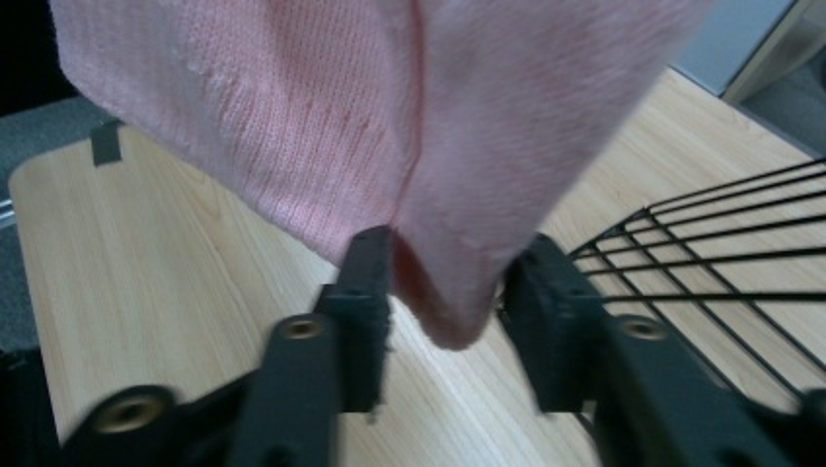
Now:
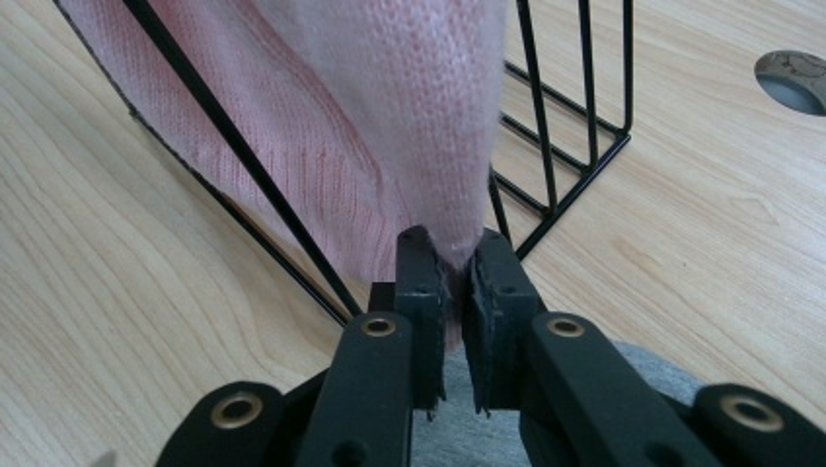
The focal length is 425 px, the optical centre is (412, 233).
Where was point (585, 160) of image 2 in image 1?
out of view
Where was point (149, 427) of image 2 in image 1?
out of view
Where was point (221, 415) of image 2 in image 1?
on the gripper
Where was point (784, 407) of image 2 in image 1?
on the gripper
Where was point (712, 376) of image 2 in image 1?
out of view
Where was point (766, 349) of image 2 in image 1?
out of view
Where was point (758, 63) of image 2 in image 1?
out of view
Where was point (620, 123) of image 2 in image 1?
out of view
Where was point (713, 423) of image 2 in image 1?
on the gripper
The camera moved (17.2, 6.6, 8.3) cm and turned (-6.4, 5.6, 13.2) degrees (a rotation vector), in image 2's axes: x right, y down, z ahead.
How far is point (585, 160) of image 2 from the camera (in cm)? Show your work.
Match in image 1: out of view, so can't triangulate
Depth by eye ≈ 20.2 cm
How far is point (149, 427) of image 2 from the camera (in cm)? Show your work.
Match in image 1: out of view, so can't triangulate
Depth by eye ≈ 14.8 cm
